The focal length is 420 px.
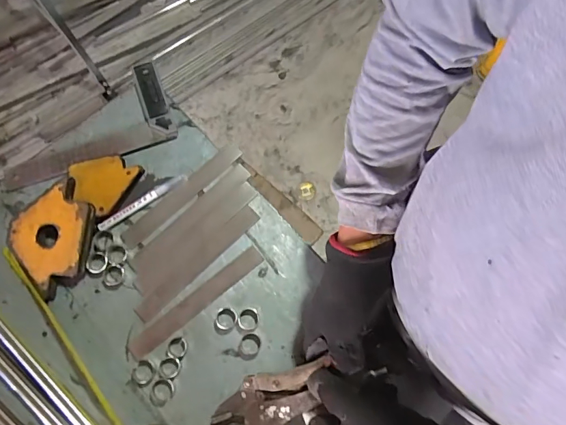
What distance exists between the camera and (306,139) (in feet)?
5.215

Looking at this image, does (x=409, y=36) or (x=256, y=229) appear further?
(x=256, y=229)

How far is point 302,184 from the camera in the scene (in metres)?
1.533

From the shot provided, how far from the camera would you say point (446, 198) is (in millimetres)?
329

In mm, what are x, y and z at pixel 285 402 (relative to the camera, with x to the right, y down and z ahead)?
(3, 204, 456)

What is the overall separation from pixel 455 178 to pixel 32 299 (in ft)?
1.656

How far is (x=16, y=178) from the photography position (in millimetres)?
569

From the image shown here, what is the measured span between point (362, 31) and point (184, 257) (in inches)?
59.80

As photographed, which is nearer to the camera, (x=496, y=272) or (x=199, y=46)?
(x=496, y=272)

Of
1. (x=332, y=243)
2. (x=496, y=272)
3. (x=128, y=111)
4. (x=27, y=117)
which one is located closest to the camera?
(x=496, y=272)

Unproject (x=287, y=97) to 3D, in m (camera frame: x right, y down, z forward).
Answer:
(0.019, -0.446, 1.638)

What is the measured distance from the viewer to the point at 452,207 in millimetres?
318

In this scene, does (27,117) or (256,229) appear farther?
(27,117)

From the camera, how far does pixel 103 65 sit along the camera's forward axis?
1676 millimetres

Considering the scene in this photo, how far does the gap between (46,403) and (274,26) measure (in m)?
1.619

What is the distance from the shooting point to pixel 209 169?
1.894 feet

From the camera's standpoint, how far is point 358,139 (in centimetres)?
41.4

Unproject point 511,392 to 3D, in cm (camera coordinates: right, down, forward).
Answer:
(16.7, 13.2, 31.0)

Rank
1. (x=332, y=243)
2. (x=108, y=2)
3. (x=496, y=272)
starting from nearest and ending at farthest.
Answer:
(x=496, y=272), (x=332, y=243), (x=108, y=2)

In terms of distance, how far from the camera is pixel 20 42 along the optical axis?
1695mm

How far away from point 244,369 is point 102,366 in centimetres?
16.9

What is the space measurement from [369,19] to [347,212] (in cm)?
158.6

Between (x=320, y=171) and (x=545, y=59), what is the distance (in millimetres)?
1324
